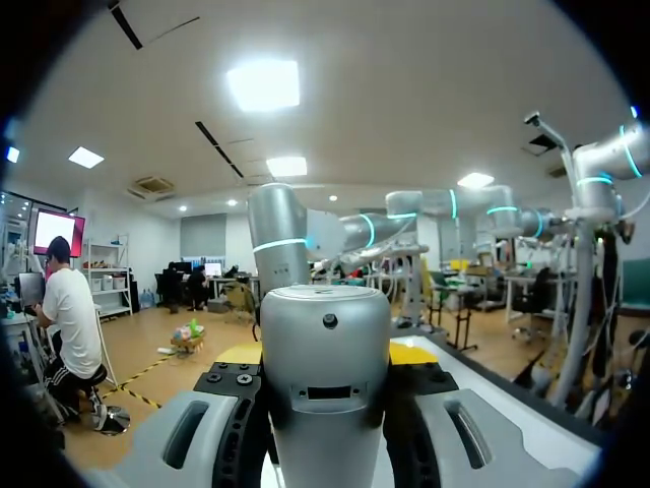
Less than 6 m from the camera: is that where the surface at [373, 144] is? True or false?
true
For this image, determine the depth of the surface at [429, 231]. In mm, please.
4598 mm
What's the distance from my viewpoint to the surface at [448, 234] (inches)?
176.7 in
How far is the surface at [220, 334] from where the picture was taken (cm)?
279.1 cm
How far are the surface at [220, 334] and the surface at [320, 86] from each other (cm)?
342.5 cm
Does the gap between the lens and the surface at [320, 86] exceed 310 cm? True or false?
false
